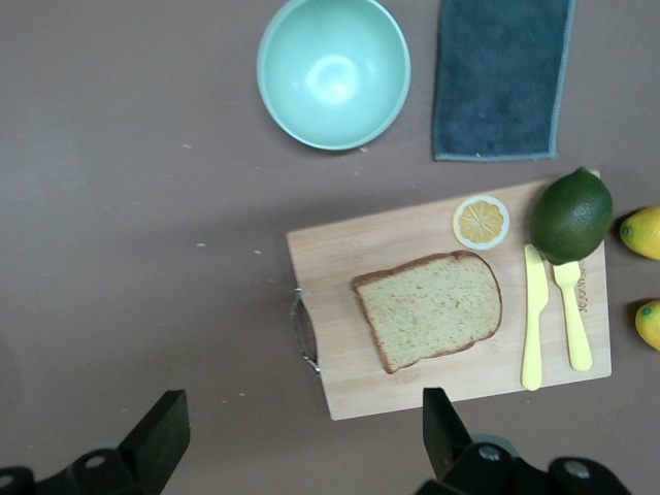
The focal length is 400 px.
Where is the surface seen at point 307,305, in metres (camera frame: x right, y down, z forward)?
(-0.028, 0.064, 0.453)

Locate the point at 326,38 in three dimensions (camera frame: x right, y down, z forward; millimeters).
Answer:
(-6, -200, 378)

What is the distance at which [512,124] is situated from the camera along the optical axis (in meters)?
0.40

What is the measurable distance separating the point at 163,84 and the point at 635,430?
673mm

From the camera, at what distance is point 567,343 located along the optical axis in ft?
1.47

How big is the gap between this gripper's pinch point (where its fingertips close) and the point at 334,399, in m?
0.34

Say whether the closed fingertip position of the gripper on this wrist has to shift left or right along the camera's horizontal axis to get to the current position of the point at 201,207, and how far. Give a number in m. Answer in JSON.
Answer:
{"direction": "left", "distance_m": 0.134}

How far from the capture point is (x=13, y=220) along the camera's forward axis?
0.45m

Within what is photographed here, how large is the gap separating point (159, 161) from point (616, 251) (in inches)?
20.07

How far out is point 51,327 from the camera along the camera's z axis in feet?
1.59

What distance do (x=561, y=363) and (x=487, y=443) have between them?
42.4 cm

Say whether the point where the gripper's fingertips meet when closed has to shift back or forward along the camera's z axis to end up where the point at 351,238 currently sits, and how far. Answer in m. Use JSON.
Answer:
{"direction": "forward", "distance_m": 0.270}

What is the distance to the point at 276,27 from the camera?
0.35 meters

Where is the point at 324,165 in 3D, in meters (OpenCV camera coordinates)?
(-0.008, -0.089, 0.427)

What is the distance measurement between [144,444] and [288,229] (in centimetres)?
33.8

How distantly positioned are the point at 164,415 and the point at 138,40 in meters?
0.41

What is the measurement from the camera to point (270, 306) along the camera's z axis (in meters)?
0.47

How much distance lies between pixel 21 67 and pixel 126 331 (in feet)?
1.01

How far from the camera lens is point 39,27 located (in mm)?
402

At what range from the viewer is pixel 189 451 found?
51.9 cm

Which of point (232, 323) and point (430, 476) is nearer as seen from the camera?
point (232, 323)

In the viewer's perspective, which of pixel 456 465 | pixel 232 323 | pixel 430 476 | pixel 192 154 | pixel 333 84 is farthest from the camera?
pixel 430 476

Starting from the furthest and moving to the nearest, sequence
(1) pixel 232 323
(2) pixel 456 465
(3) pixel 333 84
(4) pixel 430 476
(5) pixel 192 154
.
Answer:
(4) pixel 430 476, (1) pixel 232 323, (5) pixel 192 154, (3) pixel 333 84, (2) pixel 456 465

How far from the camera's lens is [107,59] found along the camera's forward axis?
407 mm

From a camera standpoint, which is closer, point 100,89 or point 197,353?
point 100,89

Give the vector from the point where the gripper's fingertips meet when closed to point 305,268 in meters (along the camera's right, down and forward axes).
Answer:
(-0.018, -0.038, 0.279)

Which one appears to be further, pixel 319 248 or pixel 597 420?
pixel 597 420
